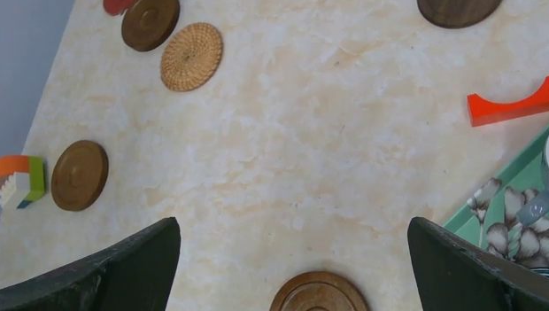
Question: Which is nearer to the camera, would you say: the spot at pixel [489, 63] or the spot at pixel [247, 81]?
Answer: The spot at pixel [489, 63]

Question: Tell me the distance between the camera and the spot at pixel [492, 292].
Answer: 3.2 in

Question: Which one's nearer, the spot at pixel [268, 111] or the spot at pixel [102, 7]?
Answer: The spot at pixel [268, 111]

Question: How far does the spot at pixel [4, 221] lie from the point of view of this shot?
Answer: 26.0 in

Question: How far is the spot at pixel [102, 7] away from the spot at pixel [492, 292]?
Answer: 30.4 in

Question: Depth reading at the spot at pixel [95, 129]?
Answer: 24.4 in

Question: Say how far the spot at pixel [268, 111] is from the spot at pixel [489, 63].
Answer: 9.9 in

Question: Compute the norm of the vector from the spot at pixel [95, 129] to the spot at pixel [4, 221].
Answer: 9.0 in

